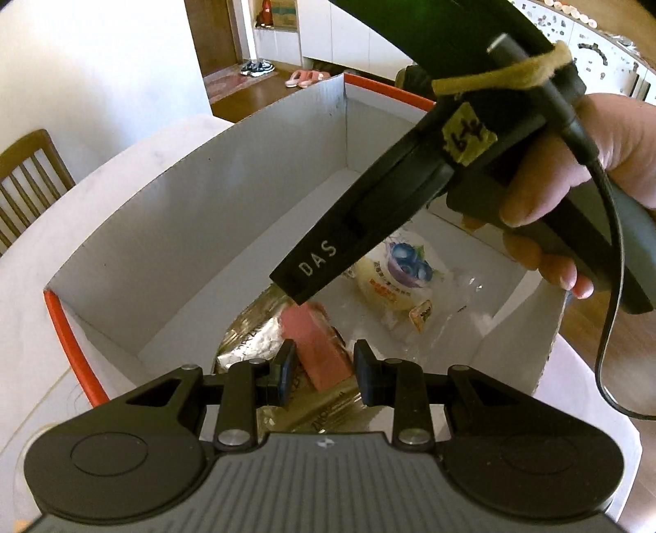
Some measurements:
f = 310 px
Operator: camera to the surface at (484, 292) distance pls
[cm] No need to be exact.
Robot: 23
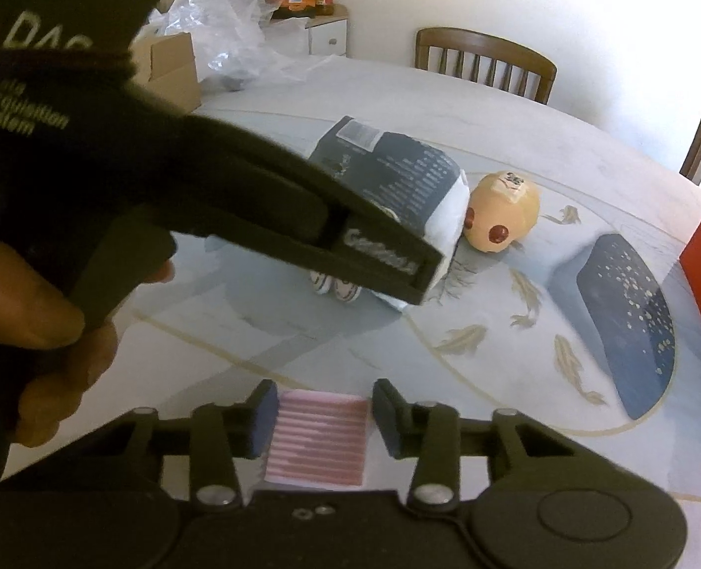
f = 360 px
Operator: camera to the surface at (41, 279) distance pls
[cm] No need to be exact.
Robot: 6
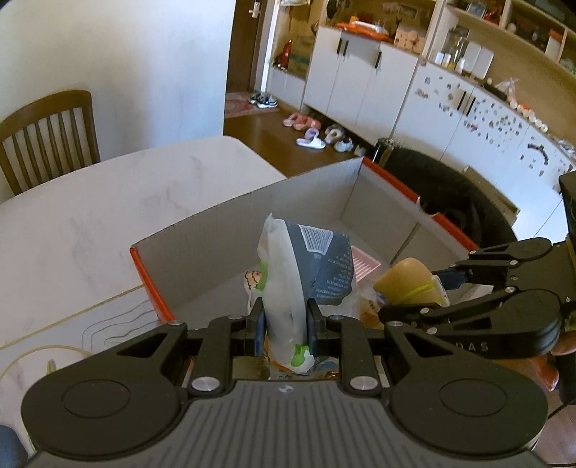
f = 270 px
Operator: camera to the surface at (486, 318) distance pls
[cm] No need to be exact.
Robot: 12
